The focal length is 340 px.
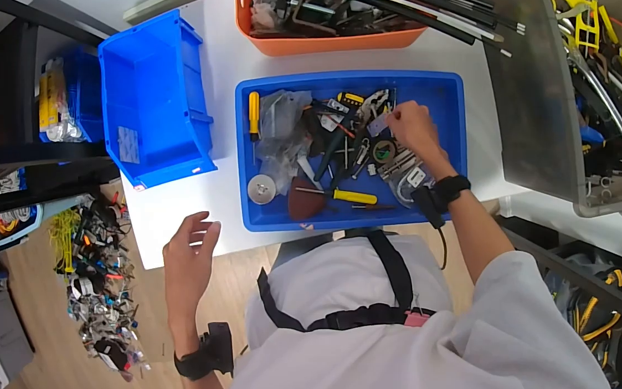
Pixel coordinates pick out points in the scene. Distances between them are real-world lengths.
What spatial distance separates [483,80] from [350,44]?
1.022 ft

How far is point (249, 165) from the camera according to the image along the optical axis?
656 mm

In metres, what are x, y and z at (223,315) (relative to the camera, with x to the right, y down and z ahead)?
(-0.439, 0.576, 1.551)

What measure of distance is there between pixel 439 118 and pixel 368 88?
156 mm

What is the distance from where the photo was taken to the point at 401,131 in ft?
1.75

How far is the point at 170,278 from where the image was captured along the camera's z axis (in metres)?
0.40

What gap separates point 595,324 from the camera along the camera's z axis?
79.6cm

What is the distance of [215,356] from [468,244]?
376 millimetres

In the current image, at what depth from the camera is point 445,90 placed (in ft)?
2.02

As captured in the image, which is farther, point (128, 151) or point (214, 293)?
point (214, 293)

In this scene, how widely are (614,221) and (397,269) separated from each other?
68.8 centimetres

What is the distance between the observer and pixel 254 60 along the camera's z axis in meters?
0.67

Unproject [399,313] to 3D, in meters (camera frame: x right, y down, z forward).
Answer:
(0.115, 0.157, 0.417)

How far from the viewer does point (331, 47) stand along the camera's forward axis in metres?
0.62

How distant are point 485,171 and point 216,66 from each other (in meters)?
0.65

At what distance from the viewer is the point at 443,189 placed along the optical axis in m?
0.48

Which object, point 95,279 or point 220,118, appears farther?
point 95,279

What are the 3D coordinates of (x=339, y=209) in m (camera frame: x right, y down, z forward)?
(0.059, 0.031, 0.696)

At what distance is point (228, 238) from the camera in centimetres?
73.0

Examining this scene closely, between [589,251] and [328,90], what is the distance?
3.191 ft

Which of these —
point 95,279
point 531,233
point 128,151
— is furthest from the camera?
point 95,279

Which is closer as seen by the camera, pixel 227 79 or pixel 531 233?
pixel 227 79

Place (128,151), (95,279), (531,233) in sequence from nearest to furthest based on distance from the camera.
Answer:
(128,151), (531,233), (95,279)
